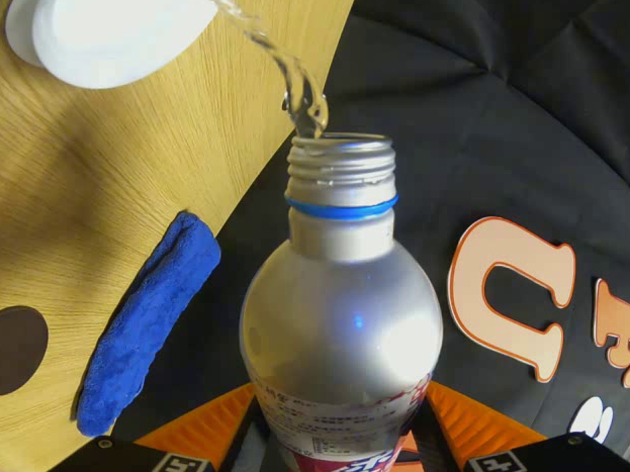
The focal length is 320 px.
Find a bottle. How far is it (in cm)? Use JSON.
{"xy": [340, 319], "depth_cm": 7.2}
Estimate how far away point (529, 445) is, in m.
0.061
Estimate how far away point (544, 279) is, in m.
0.495
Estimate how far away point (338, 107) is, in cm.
54.0
